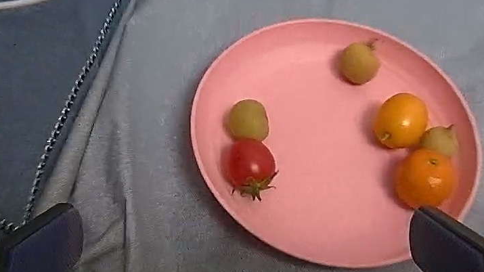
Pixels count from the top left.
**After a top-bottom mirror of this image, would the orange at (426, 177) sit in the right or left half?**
right

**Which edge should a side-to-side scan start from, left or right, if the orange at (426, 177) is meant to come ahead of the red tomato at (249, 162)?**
right

